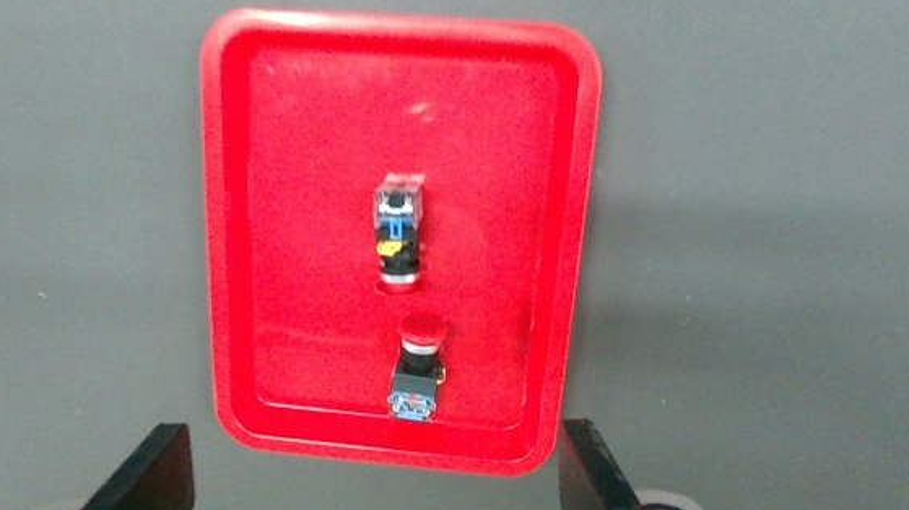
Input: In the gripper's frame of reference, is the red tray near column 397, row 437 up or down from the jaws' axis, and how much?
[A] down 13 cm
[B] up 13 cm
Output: A
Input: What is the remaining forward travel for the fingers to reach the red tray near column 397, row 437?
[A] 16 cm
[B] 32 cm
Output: B
